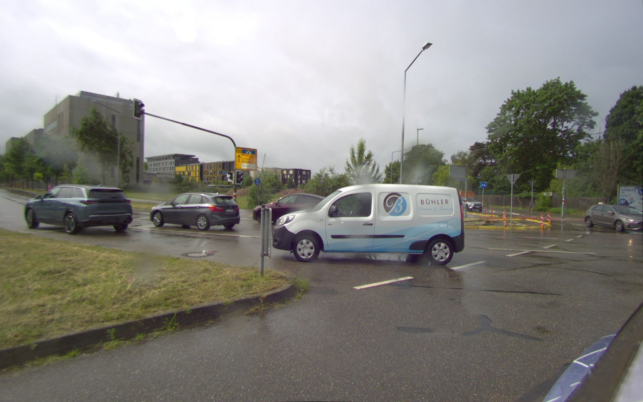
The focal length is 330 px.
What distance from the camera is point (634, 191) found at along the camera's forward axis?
34976 mm

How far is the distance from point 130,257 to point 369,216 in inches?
197

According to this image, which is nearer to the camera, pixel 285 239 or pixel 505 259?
pixel 285 239

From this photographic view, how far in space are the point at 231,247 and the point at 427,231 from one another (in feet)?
17.4

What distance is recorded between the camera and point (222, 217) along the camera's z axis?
44.3ft

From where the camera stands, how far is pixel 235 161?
22.4 metres

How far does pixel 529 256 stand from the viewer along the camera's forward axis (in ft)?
28.6

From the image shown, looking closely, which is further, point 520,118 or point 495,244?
point 520,118

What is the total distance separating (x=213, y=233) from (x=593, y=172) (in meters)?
47.6

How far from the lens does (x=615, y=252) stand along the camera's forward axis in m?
9.76

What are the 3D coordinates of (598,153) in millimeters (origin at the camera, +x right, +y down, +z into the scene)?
(32766, -4879, 38670)

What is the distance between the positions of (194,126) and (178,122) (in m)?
1.01

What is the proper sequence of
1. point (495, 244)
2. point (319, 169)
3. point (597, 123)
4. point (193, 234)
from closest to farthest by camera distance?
1. point (495, 244)
2. point (193, 234)
3. point (319, 169)
4. point (597, 123)

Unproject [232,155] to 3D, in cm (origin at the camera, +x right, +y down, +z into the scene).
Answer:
(-586, -279, 2297)

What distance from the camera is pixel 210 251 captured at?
8.57 metres

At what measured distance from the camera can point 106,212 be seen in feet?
37.5

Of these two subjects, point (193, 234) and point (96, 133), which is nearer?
point (193, 234)

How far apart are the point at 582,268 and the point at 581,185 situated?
43.3 metres

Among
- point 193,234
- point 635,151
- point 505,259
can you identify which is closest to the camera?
point 505,259

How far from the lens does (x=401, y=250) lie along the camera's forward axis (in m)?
7.63

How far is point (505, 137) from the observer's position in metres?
58.1

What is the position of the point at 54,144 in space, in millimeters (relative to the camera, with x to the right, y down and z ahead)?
(-45845, -8767, 58090)

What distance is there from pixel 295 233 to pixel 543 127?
56865 millimetres
